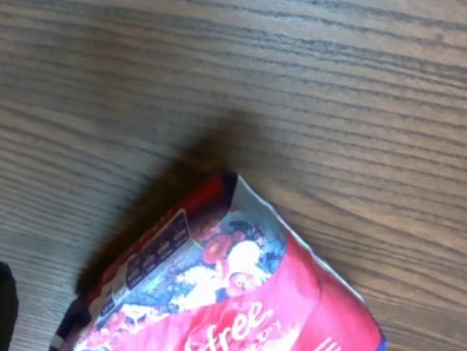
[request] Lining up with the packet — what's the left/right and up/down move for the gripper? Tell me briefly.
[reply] You'd go 0.7 cm left and 8.2 cm down.
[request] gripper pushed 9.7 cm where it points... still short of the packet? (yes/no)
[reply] No
